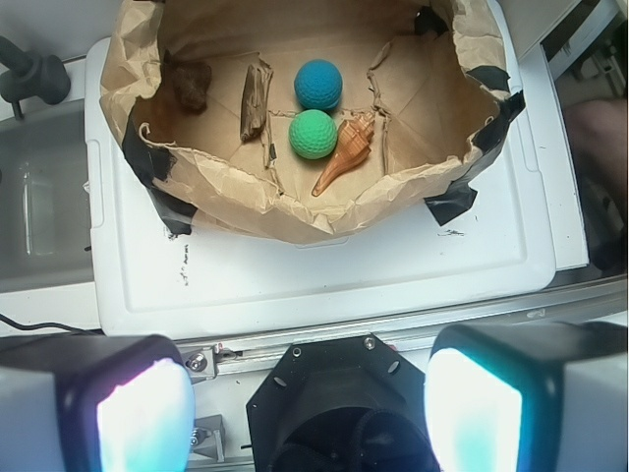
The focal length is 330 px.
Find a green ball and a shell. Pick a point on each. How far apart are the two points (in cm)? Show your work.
Green ball: at (312, 134), depth ≈ 25.5 cm
Shell: at (348, 153), depth ≈ 26.7 cm
Gap in the image plane ≈ 3.3 cm
Depth gap = 26.7 - 25.5 = 1.2 cm
Straight-line distance = sqrt(gap in the image plane^2 + depth gap^2) = sqrt(3.3^2 + 1.2^2) = 3.5 cm
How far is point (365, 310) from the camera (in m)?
0.270
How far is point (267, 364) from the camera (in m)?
0.269
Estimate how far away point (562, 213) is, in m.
0.272
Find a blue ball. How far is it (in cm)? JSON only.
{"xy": [318, 85], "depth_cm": 25.9}
